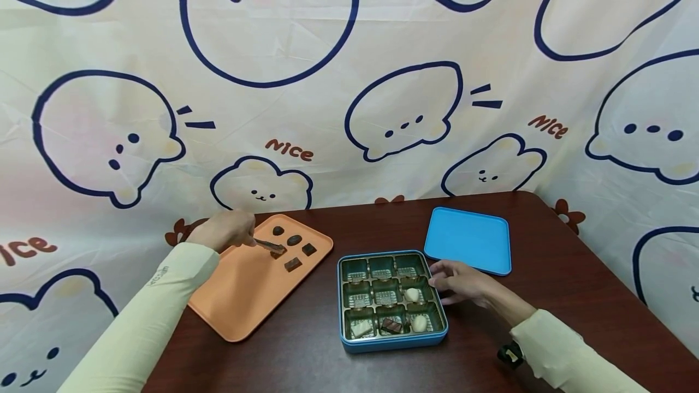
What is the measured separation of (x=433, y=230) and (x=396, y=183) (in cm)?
17.3

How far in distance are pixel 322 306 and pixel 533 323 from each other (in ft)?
1.190

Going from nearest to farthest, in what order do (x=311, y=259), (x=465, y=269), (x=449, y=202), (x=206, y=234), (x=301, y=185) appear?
1. (x=206, y=234)
2. (x=465, y=269)
3. (x=311, y=259)
4. (x=301, y=185)
5. (x=449, y=202)

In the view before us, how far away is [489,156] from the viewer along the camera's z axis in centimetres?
66.1

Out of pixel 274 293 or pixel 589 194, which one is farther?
pixel 589 194

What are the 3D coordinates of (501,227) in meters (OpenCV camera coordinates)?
(0.354, 0.083, 0.632)

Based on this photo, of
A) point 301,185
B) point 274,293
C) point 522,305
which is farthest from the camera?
point 301,185

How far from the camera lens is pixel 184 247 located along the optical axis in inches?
14.63

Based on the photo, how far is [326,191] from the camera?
69.6 centimetres

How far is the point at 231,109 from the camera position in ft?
1.667

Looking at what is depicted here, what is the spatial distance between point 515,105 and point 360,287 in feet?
1.781

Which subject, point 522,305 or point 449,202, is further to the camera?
point 449,202

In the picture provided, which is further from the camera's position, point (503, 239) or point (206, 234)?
point (503, 239)

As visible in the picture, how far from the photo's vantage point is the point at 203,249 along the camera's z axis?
0.378 m

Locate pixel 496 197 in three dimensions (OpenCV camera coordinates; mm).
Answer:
(410, 1, 762)

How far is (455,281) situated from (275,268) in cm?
38.3

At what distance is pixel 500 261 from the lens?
56.9 cm

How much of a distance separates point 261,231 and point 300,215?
0.123 metres

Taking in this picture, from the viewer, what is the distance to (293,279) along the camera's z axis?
57.4cm

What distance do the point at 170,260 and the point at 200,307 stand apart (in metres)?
0.230

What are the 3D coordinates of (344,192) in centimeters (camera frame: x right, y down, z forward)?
(-3.1, -1.4, 71.4)

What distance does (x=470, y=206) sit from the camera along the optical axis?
0.729m

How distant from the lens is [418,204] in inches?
30.44
